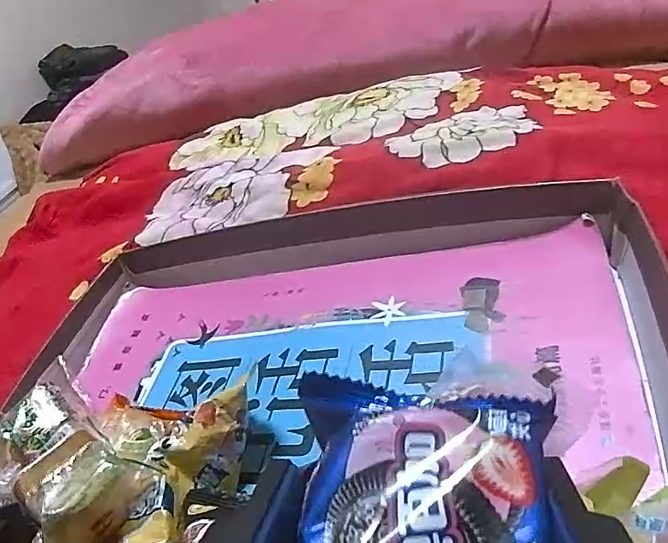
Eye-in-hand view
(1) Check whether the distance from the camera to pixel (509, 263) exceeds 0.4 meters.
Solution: no
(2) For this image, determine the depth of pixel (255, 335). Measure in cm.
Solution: around 25.9 centimeters
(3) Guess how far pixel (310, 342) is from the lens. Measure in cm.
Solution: around 24.0 centimeters
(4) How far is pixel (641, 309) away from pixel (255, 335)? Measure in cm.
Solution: around 17.9 centimeters
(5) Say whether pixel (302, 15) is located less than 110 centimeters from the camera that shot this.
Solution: yes
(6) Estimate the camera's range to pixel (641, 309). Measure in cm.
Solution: around 18.2 centimeters
